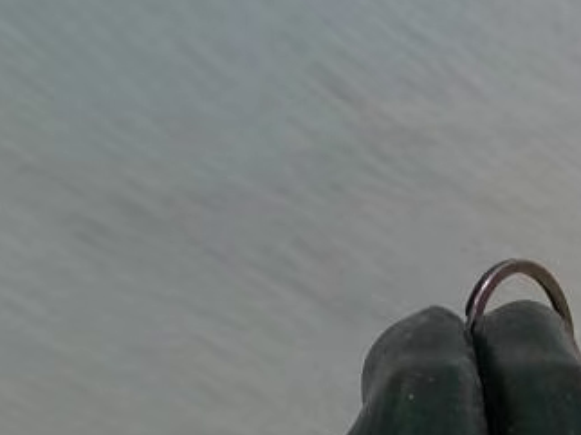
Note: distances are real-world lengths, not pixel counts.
Quick check: how far is the spot at (520, 116) from the spot at (157, 226)?
10.0 centimeters
what is distance of the spot at (226, 260) to the camera
20.0 centimeters
Tell me how far into the scene the spot at (282, 340) sits, measured from the camera.
20.2 centimeters
Tell me how far it is between the spot at (226, 260) and the spot at (6, 181).
5.9 centimeters
Taking 9 centimeters as the threshold, is the spot at (235, 33) beyond it from the camera? Return a boolean.
true
Estimate the real-world distance between the spot at (235, 33) and the spot at (248, 376).
9.0 centimeters
Depth estimate for the spot at (6, 181), please.
20.2 centimeters
